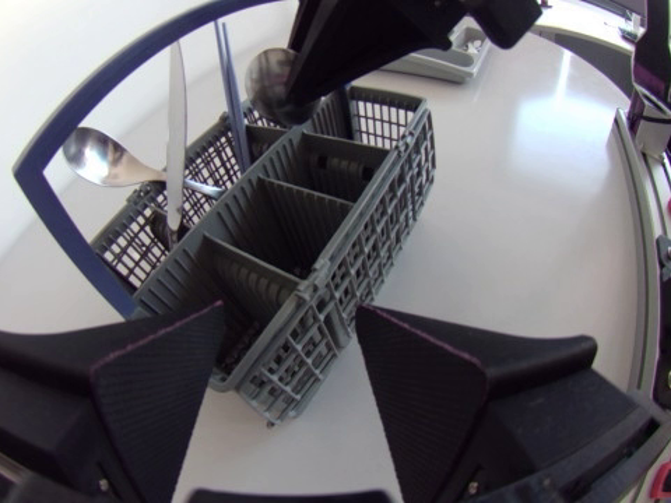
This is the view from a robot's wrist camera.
1. How far back is the spot at pixel (20, 264) relative to the spot at pixel (160, 25), as seen by the camera? Answer in centimeters.
25.9 cm
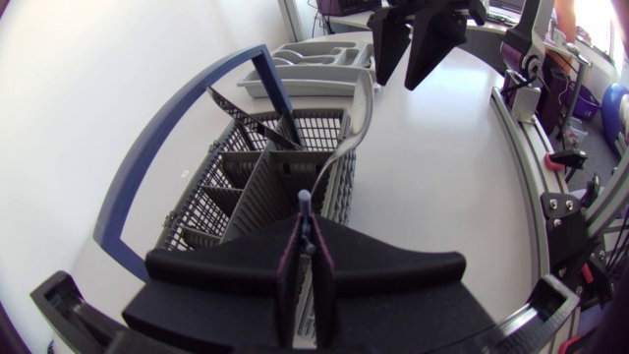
2. How far back is the spot at pixel (274, 58) relative to the spot at pixel (207, 170), as seen by the camera? Answer in centimeters.
37.9 cm
